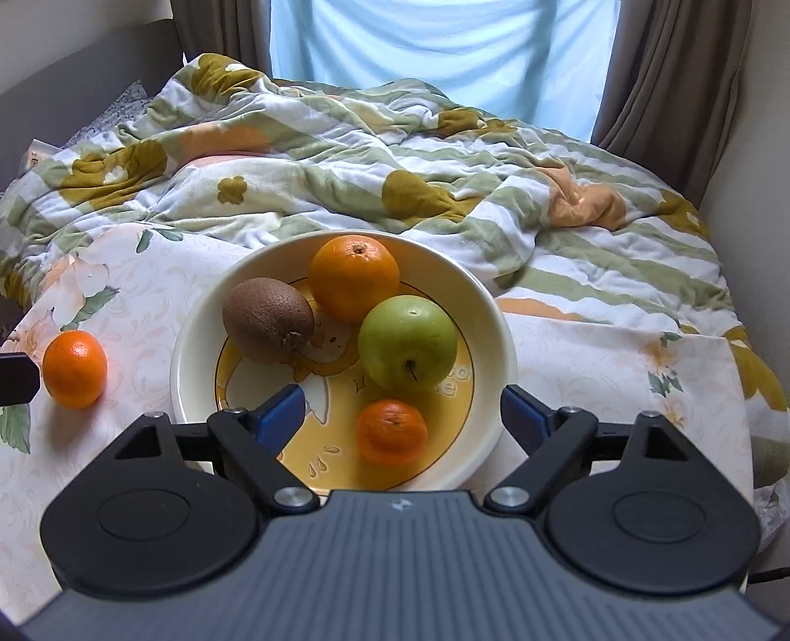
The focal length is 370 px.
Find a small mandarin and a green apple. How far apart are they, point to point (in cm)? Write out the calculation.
Small mandarin: pixel (392, 433), depth ≈ 16.6 cm
Green apple: pixel (407, 342), depth ≈ 18.2 cm
Difference across the image ≈ 4.2 cm
Depth difference = 18.2 - 16.6 = 1.6 cm
Distance = sqrt(difference across the image^2 + depth difference^2) = sqrt(4.2^2 + 1.6^2) = 4.5 cm
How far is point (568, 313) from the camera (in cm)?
46.0
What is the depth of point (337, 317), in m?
0.226
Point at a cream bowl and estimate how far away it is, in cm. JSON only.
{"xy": [499, 315], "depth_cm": 21.4}
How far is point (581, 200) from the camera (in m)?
0.677
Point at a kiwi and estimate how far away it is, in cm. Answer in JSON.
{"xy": [267, 319], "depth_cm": 19.5}
